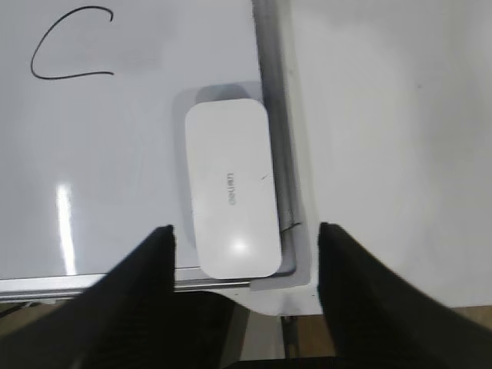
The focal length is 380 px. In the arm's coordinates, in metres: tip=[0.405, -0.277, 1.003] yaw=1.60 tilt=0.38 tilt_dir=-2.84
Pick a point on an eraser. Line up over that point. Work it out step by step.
Eraser: pixel (231, 187)
Spot straight below the gripper: (262, 192)
Error right in the picture: about -0.022 m
Error up in the picture: about 0.003 m
Picture right, in the arm's axes = (cos(yaw), sin(yaw)) = (cos(1.60), sin(1.60)) = (-0.029, 1.000)
Picture up, in the arm's axes = (-sin(yaw), cos(yaw)) = (-1.000, -0.029)
Move = error right * picture right + error up * picture up = -0.022 * (-0.029, 1.000) + 0.003 * (-1.000, -0.029) = (-0.002, -0.022) m
Target = tip + move = (0.405, -0.277) + (-0.002, -0.022) = (0.403, -0.299) m
Distance to move = sqrt((-0.002)^2 + (-0.022)^2) = 0.022 m
Lined up to begin with (within 0.02 m)? 0.022 >= 0.02, so no
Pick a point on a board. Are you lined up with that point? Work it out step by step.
Board: pixel (384, 137)
Spot straight below the gripper: (262, 192)
Error right in the picture: about 0.096 m
Error up in the picture: about 0.039 m
Picture right, in the arm's axes = (cos(yaw), sin(yaw)) = (cos(1.60), sin(1.60)) = (-0.029, 1.000)
Picture up, in the arm's axes = (-sin(yaw), cos(yaw)) = (-1.000, -0.029)
Move = error right * picture right + error up * picture up = 0.096 * (-0.029, 1.000) + 0.039 * (-1.000, -0.029) = (-0.042, 0.095) m
Target = tip + move = (0.405, -0.277) + (-0.042, 0.095) = (0.363, -0.182) m
Distance to move = sqrt((-0.042)^2 + 0.095^2) = 0.104 m
Lined up (within 0.02 m)? 0.104 >= 0.02, so no
